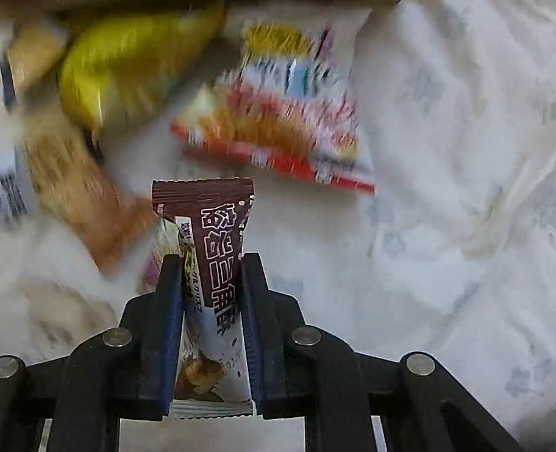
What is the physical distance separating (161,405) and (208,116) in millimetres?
142

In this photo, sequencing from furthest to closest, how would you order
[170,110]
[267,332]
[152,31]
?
[170,110] > [152,31] > [267,332]

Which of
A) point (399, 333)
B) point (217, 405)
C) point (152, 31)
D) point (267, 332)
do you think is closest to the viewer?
point (267, 332)

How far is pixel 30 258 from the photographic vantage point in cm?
22.1

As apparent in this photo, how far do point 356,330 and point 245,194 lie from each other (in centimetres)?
11.3

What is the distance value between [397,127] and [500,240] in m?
0.087

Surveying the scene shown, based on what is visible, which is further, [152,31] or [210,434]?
[210,434]

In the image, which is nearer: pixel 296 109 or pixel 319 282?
pixel 296 109

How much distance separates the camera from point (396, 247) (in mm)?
192

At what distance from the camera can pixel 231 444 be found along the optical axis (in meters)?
0.191

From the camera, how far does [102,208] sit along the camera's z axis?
0.202 m

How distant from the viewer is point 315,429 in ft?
0.204

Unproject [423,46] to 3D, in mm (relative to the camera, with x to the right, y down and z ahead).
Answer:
(93, -104, 199)

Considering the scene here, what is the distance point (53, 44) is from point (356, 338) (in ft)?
0.783

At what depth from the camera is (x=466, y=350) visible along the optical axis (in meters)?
0.178

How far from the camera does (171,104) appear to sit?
218 mm

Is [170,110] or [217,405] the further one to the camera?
[170,110]

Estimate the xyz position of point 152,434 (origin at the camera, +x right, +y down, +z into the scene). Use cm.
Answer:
(-6.9, 13.1, 19.7)

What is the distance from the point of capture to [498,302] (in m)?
0.178

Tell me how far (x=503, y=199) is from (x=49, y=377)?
21.5cm

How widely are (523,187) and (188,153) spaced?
0.646 feet

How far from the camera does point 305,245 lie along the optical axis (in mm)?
200

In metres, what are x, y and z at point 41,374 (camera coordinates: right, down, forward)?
(-0.050, 0.036, 0.067)
